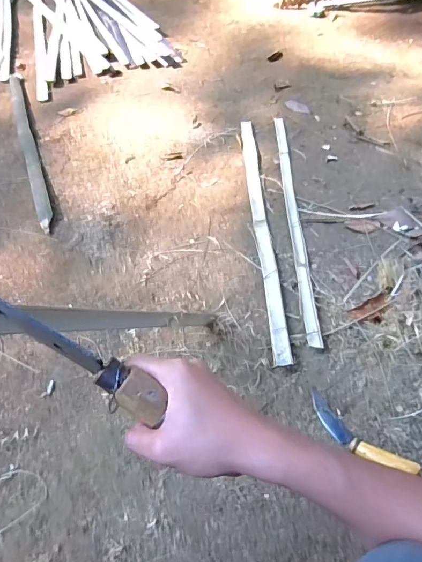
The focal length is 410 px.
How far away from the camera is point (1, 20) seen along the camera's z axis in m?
1.98

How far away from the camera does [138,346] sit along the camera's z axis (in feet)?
2.86

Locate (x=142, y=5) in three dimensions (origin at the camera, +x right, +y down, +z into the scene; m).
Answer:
(-0.366, -1.483, 2.199)

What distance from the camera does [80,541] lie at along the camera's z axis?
66.5cm

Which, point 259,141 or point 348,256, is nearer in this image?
point 348,256

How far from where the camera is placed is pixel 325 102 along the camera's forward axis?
1.51 meters

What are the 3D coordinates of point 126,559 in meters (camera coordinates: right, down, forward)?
(-0.131, 0.429, 0.648)

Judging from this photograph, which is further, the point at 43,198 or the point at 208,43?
the point at 208,43

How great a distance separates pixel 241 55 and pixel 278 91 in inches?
14.63

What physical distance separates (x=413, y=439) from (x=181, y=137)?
1.08 metres

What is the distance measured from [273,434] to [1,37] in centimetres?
218.9

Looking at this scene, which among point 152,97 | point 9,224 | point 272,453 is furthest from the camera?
point 152,97

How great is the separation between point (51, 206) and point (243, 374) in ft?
2.23

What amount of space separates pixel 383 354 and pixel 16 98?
58.46 inches

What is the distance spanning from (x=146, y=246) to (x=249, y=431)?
2.569 feet

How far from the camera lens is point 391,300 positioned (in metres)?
0.88

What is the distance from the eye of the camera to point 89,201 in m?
1.15

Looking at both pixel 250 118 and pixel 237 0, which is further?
pixel 237 0

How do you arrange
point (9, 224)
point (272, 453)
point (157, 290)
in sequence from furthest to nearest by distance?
point (9, 224) → point (157, 290) → point (272, 453)

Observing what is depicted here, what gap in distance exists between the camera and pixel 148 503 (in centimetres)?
69.3

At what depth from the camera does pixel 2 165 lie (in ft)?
4.11

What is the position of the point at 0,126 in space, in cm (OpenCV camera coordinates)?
(-70.6, -51.9, 138.0)

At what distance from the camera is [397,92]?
5.204 feet
